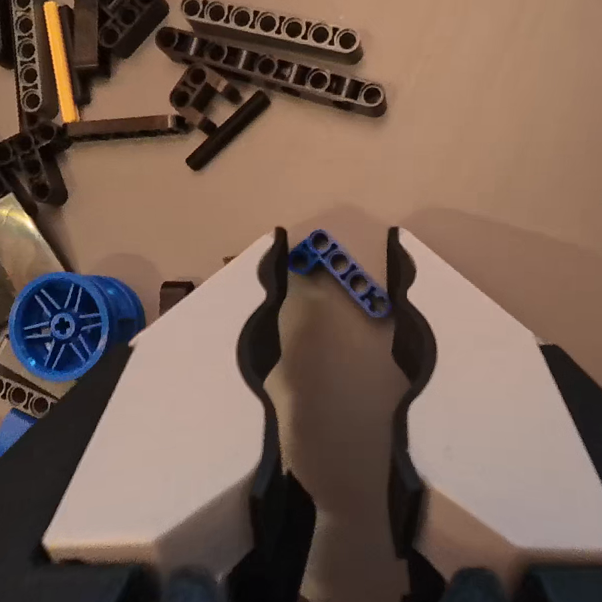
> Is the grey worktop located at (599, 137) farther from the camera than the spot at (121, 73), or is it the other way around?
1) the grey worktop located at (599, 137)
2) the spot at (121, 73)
2
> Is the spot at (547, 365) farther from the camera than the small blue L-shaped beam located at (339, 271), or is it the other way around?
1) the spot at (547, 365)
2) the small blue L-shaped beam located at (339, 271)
2
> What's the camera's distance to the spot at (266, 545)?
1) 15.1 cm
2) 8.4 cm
1
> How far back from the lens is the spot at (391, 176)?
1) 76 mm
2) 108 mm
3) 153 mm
3
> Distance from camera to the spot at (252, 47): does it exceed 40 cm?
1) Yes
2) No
2
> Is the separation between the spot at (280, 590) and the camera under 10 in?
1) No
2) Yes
2
